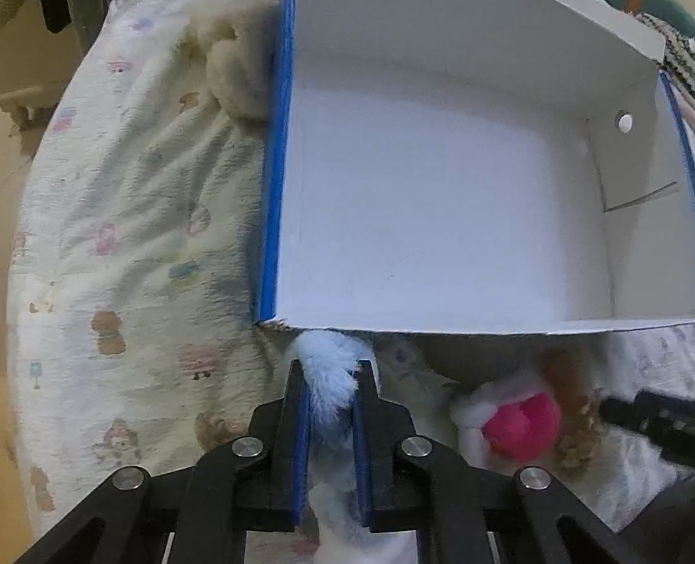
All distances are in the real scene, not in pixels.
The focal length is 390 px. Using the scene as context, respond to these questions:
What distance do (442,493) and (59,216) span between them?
0.29 metres

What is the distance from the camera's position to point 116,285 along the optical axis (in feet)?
0.72

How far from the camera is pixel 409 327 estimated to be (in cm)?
14.6

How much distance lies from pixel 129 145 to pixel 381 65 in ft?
0.71

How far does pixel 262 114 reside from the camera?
274 millimetres

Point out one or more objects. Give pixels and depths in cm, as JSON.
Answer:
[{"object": "light-blue plush toy", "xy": [328, 376], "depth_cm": 11.2}, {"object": "patterned bed", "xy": [131, 231], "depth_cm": 23.7}, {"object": "empty white box", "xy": [435, 193], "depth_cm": 28.6}]

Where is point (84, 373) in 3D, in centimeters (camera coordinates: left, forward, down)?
(15.8, 19.2, 5.7)

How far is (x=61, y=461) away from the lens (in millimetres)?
164

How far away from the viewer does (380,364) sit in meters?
0.21

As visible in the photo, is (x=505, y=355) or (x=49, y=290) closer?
(x=49, y=290)

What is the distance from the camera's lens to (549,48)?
9.79 inches

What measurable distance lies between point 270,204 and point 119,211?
168mm

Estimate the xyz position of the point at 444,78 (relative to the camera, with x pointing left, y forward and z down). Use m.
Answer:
(-0.088, 0.305, -0.179)

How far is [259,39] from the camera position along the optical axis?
24.5cm

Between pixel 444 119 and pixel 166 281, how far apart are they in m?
0.25

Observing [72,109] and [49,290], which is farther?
[72,109]

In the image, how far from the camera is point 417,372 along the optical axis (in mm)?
214

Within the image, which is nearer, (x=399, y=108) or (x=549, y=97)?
(x=399, y=108)
